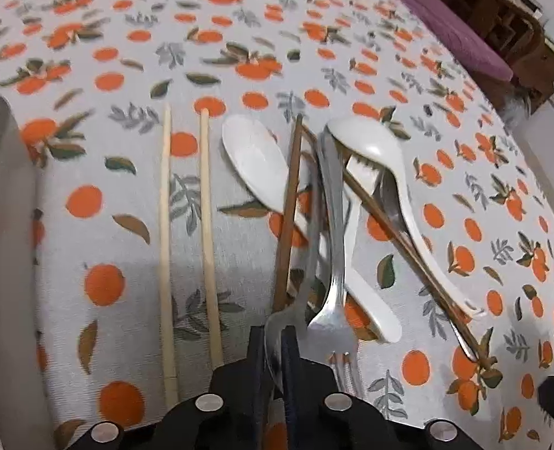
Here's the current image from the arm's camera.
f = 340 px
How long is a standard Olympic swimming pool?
A standard Olympic swimming pool is 50 metres long.

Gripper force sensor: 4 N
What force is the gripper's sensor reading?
The gripper's force sensor is reading 4 N.

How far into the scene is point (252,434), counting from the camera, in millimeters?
Roughly 67 millimetres.

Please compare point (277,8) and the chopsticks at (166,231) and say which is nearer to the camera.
The chopsticks at (166,231).

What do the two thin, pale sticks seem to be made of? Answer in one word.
Wood

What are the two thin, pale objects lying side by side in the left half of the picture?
They are a pair of chopsticks.

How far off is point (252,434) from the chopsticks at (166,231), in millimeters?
Roughly 122 millimetres.

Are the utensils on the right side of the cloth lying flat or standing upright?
They are lying flat on the cloth.

